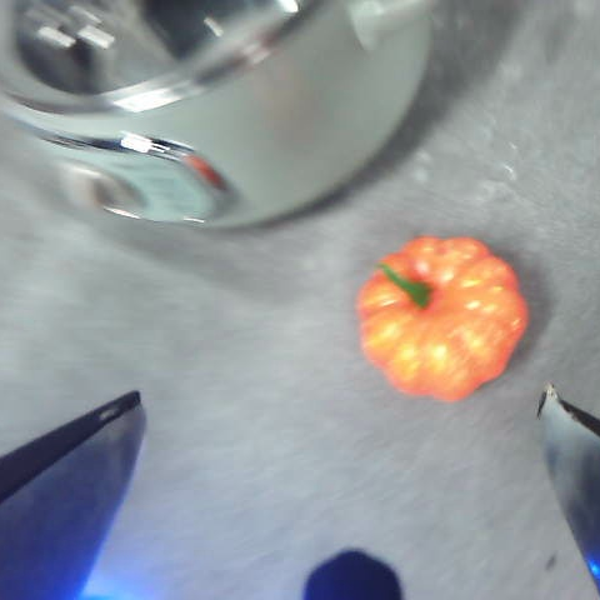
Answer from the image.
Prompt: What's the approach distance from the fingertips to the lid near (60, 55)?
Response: 25.3 cm

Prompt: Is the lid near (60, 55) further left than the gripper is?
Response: Yes

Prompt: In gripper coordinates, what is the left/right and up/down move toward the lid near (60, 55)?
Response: 16.8 cm left / 8.5 cm up

